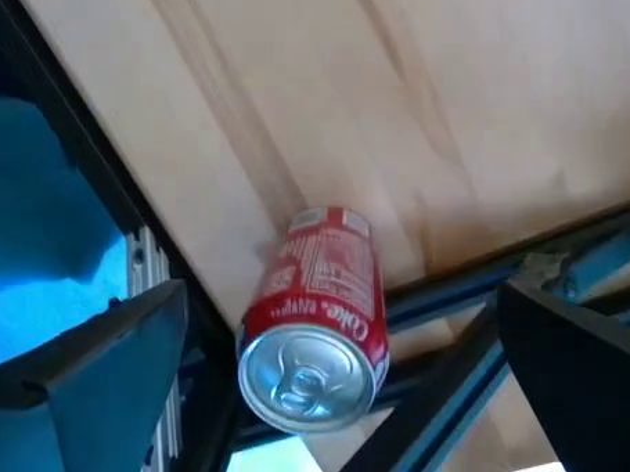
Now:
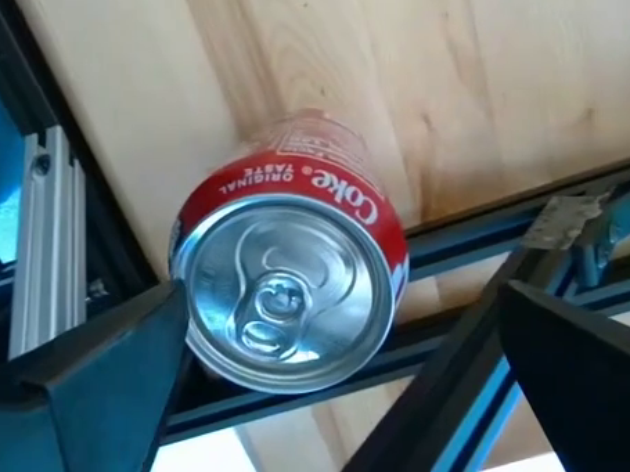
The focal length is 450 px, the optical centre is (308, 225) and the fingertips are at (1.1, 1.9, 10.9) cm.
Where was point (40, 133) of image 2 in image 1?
[135, 232]
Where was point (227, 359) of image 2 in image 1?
[273, 413]
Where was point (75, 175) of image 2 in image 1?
[161, 258]
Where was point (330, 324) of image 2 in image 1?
[337, 395]
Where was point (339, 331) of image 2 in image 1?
[343, 399]
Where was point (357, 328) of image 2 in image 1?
[354, 397]
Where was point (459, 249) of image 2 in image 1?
[455, 297]
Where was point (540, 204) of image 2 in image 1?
[519, 259]
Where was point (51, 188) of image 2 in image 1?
[146, 271]
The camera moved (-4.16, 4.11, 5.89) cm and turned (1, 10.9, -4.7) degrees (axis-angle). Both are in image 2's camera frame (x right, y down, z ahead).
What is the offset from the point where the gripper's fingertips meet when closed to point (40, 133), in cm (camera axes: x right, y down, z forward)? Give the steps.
Match in image 1: (135, 232)
Lens distortion: small
Without the rotation = (135, 232) rotated by (-1, -10.9, 4.7) degrees = (27, 222)
Parallax in y = 222 − 133 = 89 px
Pixels from centre = 222 − 225 = -3 px
Depth = (focal length × move down − pixels from centre × move ahead) / parallax = (450 × 4.11 − (-3) × 5.89) / 89 = (1849.5 − (-17.67)) / 89 = 1867.17 / 89 = 21.0 cm
Right of the camera ≈ -12.7 cm
Down from the camera ≈ -4.3 cm
Offset = (right, down, depth) − fingertips = (-12.7, -4.3, 21.0) − (1.1, 1.9, 10.9) = (-13.8, -6.2, 10.1) cm
Would the fingertips close on that exact spot? no
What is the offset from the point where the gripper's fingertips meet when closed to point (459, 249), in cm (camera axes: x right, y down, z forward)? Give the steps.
Match in image 1: (455, 297)
Lens distortion: small
Without the rotation = (455, 297) rotated by (-1, -10.9, 4.7) degrees = (359, 310)
Parallax in x = 359 − 459 = -100 px
Pixels from centre = 359 − 308 = 51 px
Depth = (focal length × move right − pixels from centre × move ahead) / parallax = (450 × (-4.16) − 51 × 5.89) / (-100) = (-1872 − 300.39) / (-100) = -2172.39 / (-100) = 21.7 cm
Right of the camera = (x − centre x) × depth / focal length = (459 − 308) × 21.7 / 450 = 7.3 cm
Down from the camera = (y − centre y) × depth / focal length = (249 − 225) × 21.7 / 450 = 1.2 cm
Offset = (right, down, depth) − fingertips = (7.3, 1.2, 21.7) − (1.1, 1.9, 10.9) = (6.2, -0.7, 10.8) cm
Would the fingertips close on that exact spot? no
